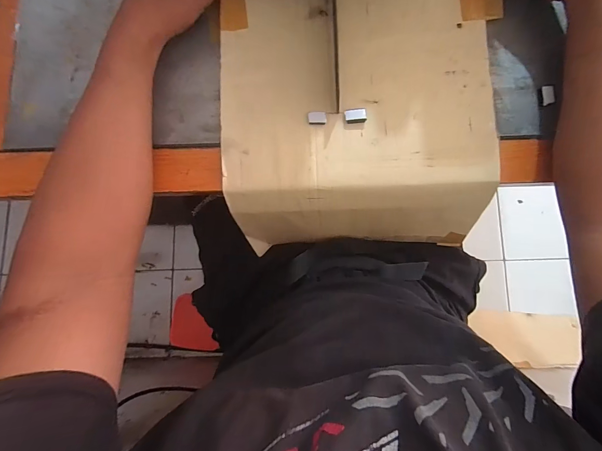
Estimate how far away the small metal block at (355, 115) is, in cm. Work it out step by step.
Endpoints: (344, 117), (367, 115)
Real size ~ 2.6 cm
Apparent size = sqrt((367 - 344)**2 + (117 - 115)**2) = 23 px
Focal length ~ 310 px
Distance from the camera = focal length * real size / apparent size = 310 * 2.6 / 23 = 35.0 cm
